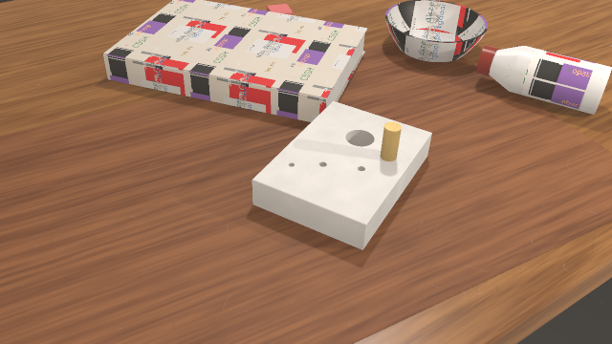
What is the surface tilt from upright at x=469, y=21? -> 26°
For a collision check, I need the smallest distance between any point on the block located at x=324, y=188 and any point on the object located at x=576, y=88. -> 13.7 cm
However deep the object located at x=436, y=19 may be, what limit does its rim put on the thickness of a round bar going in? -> 10.8 cm
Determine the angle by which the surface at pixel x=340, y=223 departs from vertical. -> 0°
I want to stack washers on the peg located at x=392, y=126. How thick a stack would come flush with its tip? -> 2.9 cm
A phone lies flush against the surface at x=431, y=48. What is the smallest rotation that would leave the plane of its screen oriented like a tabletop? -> 65°
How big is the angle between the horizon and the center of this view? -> 38°
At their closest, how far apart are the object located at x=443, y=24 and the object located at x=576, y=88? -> 1.9 cm
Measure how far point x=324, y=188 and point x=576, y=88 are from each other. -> 28.2 cm
